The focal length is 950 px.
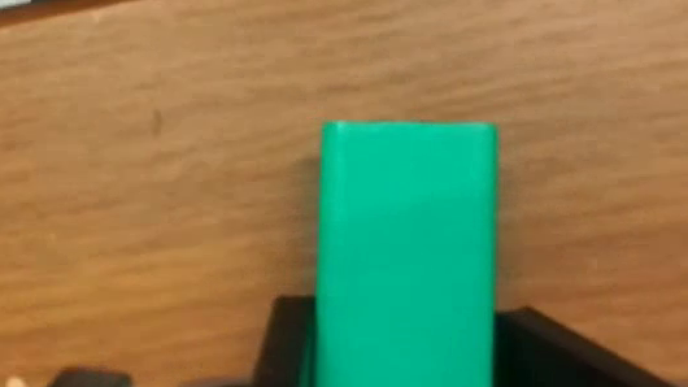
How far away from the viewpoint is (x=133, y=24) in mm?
195

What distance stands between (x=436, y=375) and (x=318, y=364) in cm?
3.3

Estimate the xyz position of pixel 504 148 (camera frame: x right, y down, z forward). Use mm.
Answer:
(31, -9, 194)

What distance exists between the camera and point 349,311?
6.59 inches

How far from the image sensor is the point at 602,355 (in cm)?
14.5

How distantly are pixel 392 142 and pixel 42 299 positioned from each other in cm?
8.1

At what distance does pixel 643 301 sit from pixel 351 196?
0.07 metres

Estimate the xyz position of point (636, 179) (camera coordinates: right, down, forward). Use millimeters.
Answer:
(57, -2, 194)

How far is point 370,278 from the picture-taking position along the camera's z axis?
168 millimetres

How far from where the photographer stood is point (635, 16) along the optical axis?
19.5 centimetres

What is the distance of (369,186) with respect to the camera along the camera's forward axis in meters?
0.17

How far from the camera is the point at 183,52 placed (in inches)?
7.66

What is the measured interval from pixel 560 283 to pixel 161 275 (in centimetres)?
8.0

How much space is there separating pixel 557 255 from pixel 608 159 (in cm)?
2.1

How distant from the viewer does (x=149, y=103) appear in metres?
0.19

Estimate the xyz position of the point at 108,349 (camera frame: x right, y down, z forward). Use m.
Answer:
(-0.049, 0.032, 0.192)

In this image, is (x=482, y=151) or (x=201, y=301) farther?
(x=201, y=301)

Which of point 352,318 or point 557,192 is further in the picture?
point 557,192

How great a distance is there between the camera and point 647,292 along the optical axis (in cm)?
19.3

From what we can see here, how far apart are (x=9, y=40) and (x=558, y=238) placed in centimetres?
11.9

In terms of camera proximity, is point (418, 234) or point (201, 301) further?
point (201, 301)
